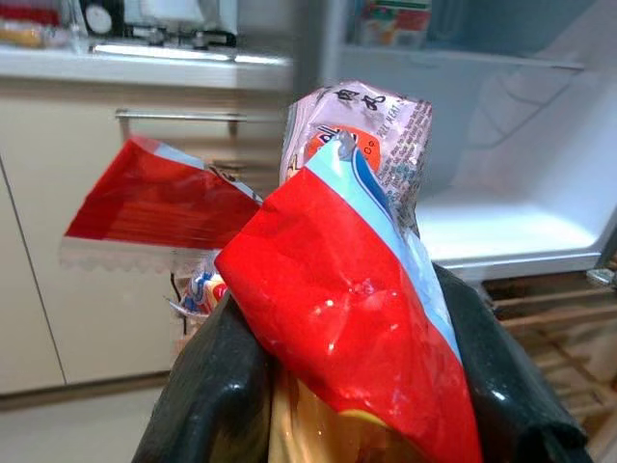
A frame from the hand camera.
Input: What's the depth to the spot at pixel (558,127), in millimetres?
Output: 505 mm
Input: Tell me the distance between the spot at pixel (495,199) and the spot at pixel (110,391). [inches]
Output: 39 in
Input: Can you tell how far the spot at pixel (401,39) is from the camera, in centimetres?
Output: 42 cm
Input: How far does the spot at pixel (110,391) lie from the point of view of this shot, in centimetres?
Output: 99 cm
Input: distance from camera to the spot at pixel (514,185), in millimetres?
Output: 576 mm
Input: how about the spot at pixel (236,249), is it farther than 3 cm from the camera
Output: yes
